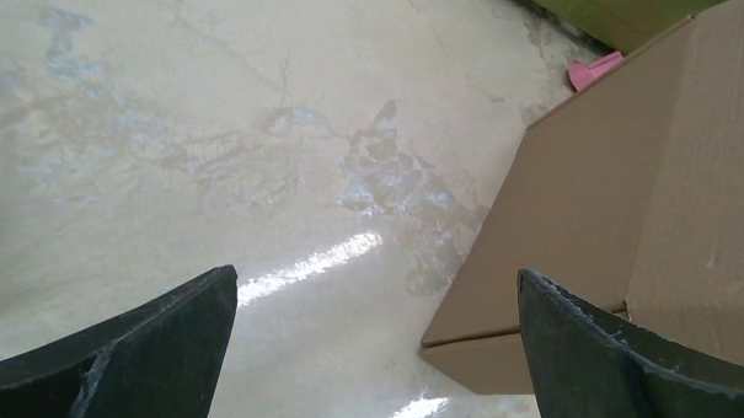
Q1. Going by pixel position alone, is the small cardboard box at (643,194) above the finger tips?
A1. Yes.

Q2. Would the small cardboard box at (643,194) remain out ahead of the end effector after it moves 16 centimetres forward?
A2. No.

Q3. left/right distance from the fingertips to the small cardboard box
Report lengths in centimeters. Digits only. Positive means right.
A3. 13.7

